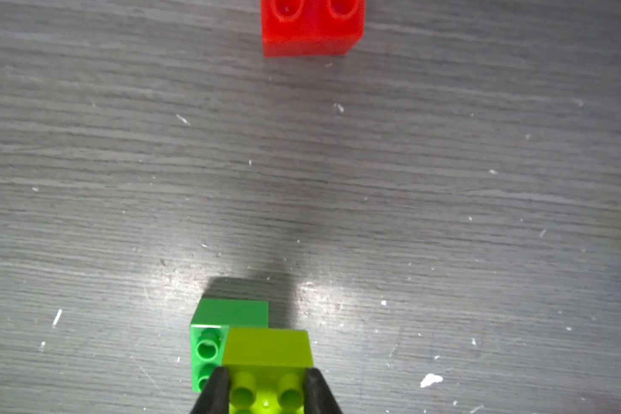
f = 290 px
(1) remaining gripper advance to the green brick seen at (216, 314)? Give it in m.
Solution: 0.028
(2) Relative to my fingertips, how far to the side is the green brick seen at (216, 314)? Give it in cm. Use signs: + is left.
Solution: 2.5
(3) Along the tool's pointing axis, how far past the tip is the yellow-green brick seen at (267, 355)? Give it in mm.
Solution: 5
